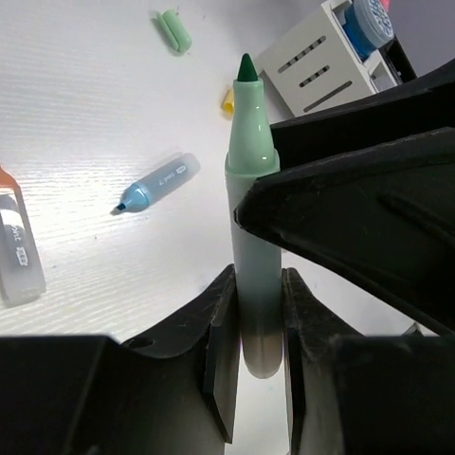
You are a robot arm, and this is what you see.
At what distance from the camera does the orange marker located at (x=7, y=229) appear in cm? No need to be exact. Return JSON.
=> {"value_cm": 24}
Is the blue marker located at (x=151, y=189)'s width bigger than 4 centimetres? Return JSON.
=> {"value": false}
